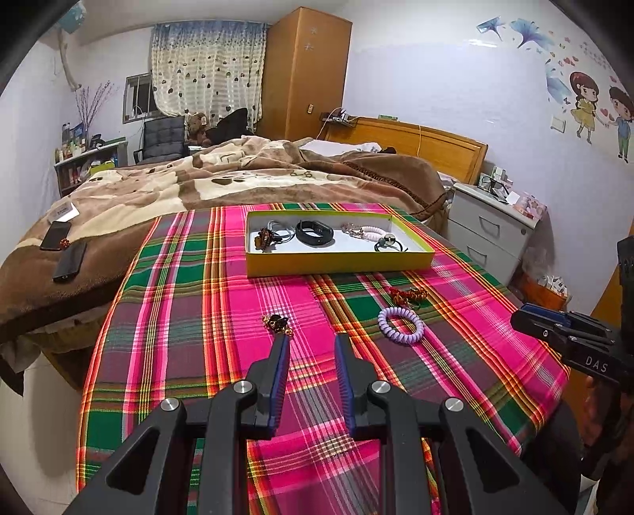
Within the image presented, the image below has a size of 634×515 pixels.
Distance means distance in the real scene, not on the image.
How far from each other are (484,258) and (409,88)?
1.370 m

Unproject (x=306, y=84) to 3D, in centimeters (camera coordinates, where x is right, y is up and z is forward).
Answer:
(-7.2, 169.1, 164.3)

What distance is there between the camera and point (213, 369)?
0.605 feet

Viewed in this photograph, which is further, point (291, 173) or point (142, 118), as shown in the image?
point (142, 118)

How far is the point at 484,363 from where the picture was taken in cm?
21.1

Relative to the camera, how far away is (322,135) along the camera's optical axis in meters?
1.992

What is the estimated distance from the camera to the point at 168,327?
211mm

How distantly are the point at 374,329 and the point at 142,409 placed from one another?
0.234 meters

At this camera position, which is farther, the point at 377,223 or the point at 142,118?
the point at 142,118

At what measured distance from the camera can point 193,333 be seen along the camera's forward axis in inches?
8.35

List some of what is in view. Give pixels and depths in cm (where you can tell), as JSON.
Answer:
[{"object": "yellow tray", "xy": [340, 264], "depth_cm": 31.7}, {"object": "small dark beaded trinket", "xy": [277, 322], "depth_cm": 23.2}, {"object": "black band", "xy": [315, 233]}, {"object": "plaid cloth", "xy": [190, 317], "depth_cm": 22.7}]

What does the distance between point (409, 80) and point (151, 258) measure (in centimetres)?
194.6

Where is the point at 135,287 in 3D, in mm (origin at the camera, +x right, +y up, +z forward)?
(-224, -14, 245)

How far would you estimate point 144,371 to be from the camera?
16.4 cm

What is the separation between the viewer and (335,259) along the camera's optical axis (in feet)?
1.014

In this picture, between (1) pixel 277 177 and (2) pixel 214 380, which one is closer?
(2) pixel 214 380

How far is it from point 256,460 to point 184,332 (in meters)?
0.139

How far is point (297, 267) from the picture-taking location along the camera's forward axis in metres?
0.304
